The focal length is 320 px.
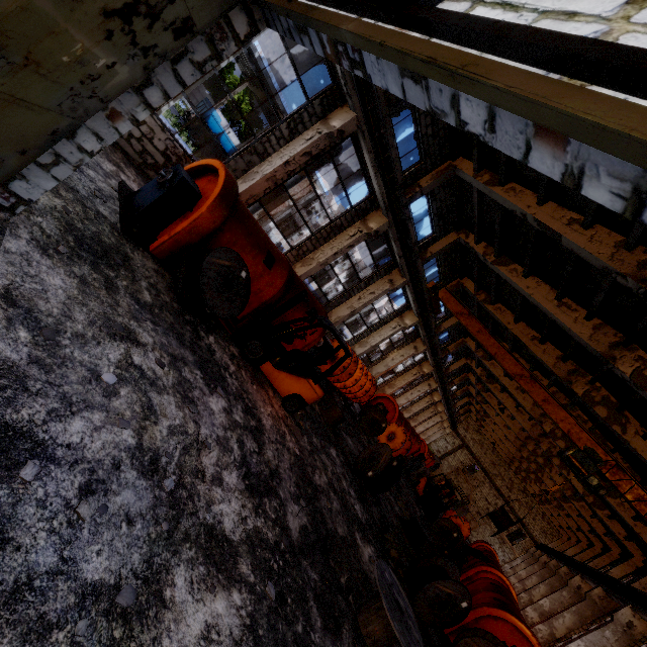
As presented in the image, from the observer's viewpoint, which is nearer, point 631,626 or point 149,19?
point 149,19

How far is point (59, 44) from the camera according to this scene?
2.49 m

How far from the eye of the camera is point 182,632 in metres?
3.08

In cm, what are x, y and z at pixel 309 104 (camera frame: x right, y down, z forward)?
(-44, -699, 1033)

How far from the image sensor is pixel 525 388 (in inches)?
624

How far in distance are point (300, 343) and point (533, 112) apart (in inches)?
419

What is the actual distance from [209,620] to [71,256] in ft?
16.3

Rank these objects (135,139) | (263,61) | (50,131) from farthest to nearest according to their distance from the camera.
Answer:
(263,61) → (135,139) → (50,131)

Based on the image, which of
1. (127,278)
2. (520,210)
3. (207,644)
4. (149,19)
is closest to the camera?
(149,19)

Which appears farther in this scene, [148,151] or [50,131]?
[148,151]

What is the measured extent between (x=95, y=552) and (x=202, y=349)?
4158 mm

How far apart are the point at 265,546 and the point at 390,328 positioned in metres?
17.6

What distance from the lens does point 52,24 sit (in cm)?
229

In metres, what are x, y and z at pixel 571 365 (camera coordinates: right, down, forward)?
(12.63, 2.14, 16.47)

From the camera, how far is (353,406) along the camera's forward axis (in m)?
20.3

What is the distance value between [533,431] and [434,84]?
32195 millimetres

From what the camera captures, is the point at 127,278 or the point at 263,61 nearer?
the point at 127,278

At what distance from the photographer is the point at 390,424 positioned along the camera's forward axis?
20.8 meters

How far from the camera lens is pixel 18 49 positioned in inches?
90.5

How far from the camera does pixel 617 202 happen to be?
3.78 ft

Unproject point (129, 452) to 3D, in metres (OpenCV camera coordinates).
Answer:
(-2.17, 1.44, 3.62)

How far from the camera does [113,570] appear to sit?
287 cm

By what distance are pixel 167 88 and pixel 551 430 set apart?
2821 cm
